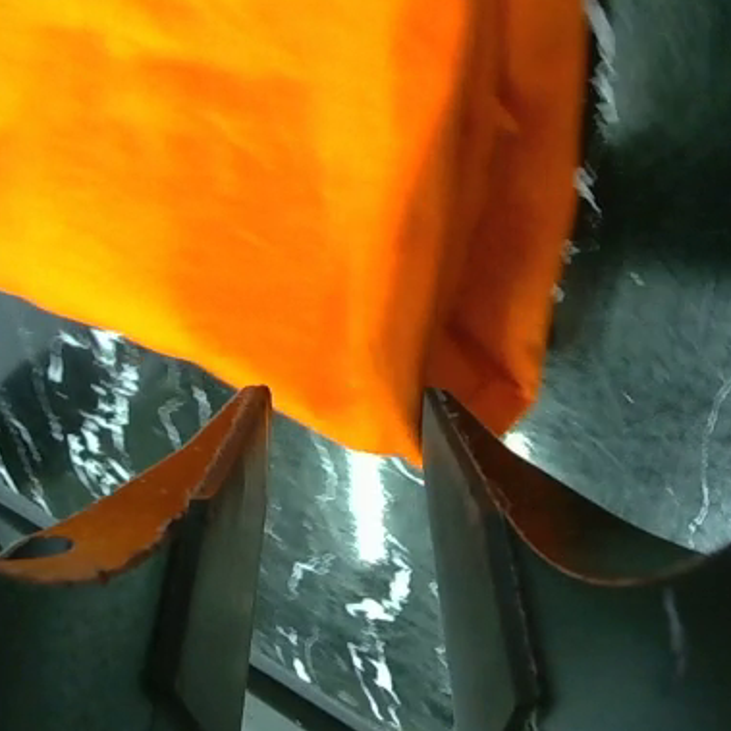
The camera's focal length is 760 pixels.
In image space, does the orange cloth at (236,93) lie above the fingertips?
yes
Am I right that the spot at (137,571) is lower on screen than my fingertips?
yes
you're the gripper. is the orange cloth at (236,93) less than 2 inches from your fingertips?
no
